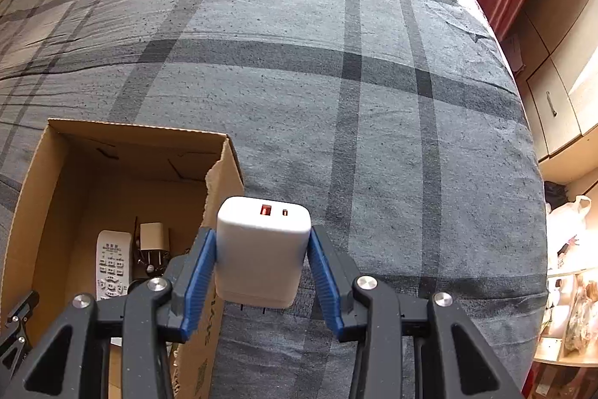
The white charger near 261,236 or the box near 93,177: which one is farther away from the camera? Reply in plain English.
Of the white charger near 261,236 and the box near 93,177, the one farther from the camera is the box.
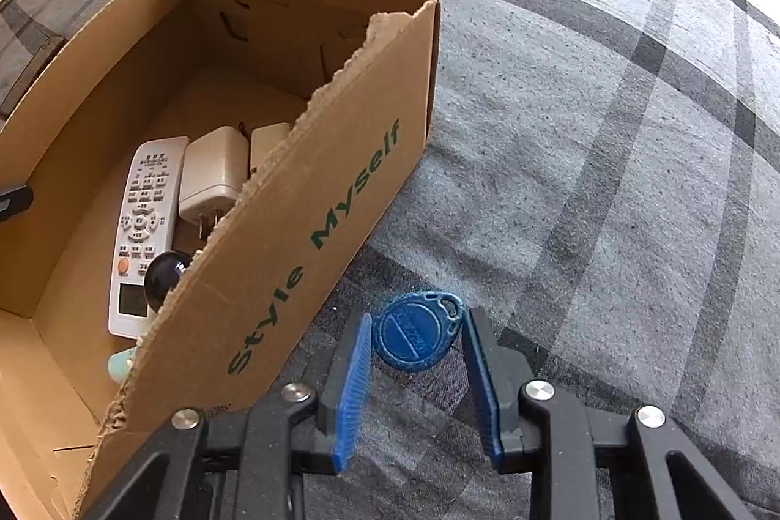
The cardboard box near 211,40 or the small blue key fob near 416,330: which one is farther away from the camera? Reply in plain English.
Of the cardboard box near 211,40 and the small blue key fob near 416,330, the one farther from the camera is the cardboard box.
